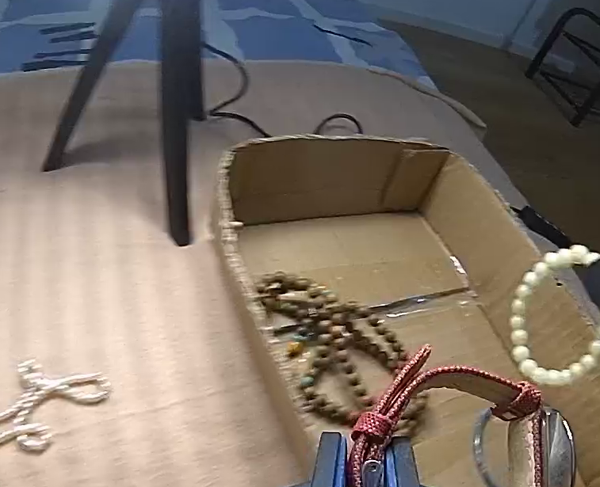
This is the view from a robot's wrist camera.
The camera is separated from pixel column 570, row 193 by 1175mm.
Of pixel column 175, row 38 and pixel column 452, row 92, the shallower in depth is pixel column 175, row 38.
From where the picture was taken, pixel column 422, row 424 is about 237mm away.
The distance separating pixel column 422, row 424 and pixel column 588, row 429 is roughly 104mm.
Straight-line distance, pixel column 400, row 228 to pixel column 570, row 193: 1069mm.
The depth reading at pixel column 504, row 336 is 291mm.
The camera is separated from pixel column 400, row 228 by 339mm.
